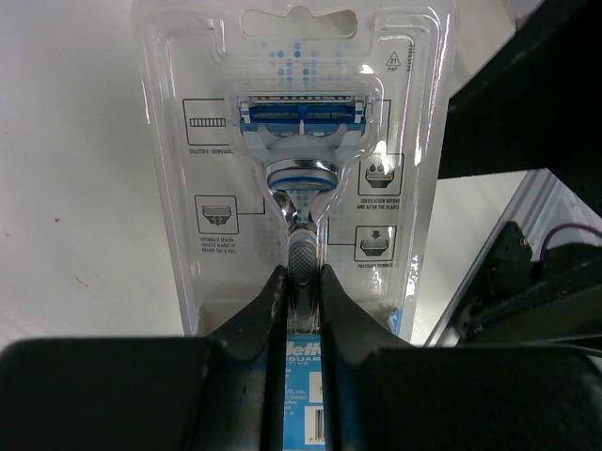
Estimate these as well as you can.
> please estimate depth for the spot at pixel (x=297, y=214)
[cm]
12.9cm
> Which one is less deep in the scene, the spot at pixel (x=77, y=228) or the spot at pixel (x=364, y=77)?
The spot at pixel (x=364, y=77)
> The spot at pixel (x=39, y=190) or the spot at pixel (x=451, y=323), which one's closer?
The spot at pixel (x=39, y=190)
